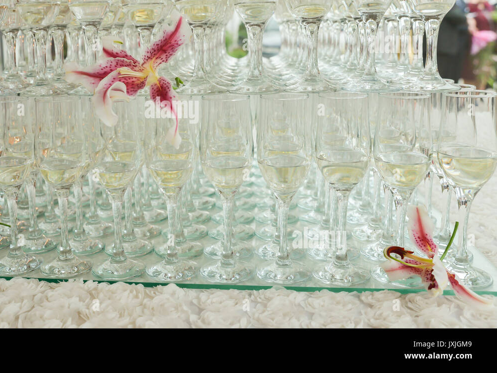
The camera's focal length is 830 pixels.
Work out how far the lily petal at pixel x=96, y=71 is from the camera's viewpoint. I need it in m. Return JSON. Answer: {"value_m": 0.852}
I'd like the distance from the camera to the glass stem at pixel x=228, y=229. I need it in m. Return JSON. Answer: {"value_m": 0.893}
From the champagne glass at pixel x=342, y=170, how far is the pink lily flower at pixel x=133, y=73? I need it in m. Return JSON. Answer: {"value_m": 0.237}
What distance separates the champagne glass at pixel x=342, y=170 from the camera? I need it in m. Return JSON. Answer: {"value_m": 0.849}
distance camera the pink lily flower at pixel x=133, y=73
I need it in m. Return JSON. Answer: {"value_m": 0.853}
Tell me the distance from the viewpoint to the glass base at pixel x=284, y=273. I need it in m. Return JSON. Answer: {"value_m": 0.870}
